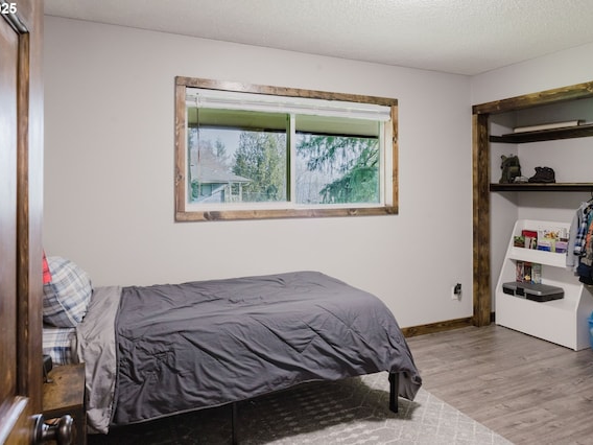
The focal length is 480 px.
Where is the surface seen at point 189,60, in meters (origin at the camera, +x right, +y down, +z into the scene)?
(-0.83, -1.25, 3.69)

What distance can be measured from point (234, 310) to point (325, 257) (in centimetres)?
162

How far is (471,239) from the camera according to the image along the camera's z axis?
5.00 meters

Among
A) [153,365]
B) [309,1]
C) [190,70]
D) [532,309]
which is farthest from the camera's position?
[532,309]

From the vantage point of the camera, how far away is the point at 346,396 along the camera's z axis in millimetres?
3216

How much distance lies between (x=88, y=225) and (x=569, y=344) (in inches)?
162

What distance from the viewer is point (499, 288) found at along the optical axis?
495 centimetres

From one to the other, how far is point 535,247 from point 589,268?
2.97ft

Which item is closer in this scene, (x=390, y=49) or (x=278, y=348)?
(x=278, y=348)

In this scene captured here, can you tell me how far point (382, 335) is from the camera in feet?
9.52

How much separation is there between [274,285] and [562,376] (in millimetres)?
2296

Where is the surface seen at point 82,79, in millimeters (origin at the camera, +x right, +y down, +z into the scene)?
(-1508, -1007, 3384)

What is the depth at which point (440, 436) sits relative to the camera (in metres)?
2.72

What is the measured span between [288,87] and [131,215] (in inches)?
65.8

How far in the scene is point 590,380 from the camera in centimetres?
351

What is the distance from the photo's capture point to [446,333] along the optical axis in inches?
187

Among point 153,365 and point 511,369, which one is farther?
point 511,369

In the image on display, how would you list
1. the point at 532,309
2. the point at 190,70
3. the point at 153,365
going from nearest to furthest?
1. the point at 153,365
2. the point at 190,70
3. the point at 532,309

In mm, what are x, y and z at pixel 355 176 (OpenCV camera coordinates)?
(575, -452, 4626)

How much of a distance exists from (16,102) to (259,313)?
6.91 ft

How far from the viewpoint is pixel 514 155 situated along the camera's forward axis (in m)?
5.18

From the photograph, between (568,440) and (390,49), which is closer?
(568,440)

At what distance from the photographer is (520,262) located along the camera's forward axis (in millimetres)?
5066
